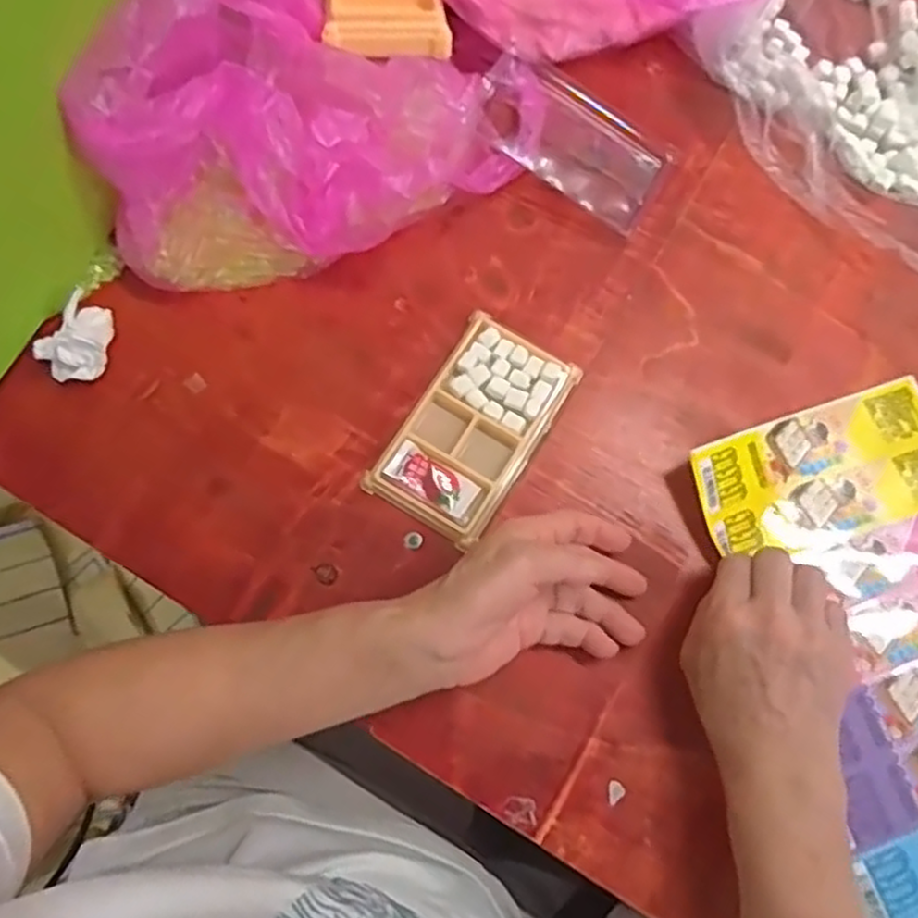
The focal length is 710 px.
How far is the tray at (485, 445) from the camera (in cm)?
45.2
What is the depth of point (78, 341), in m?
0.442
